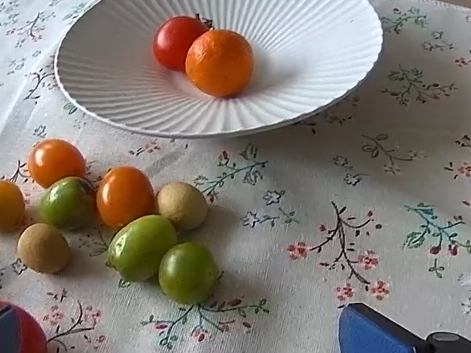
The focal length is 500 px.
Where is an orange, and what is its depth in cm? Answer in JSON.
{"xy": [218, 64], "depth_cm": 28.2}
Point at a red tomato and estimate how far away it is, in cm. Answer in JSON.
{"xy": [34, 334], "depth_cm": 20.5}
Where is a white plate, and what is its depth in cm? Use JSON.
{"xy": [314, 34], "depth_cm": 30.9}
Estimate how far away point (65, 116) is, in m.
0.325
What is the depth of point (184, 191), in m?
0.243
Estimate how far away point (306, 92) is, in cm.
26.4
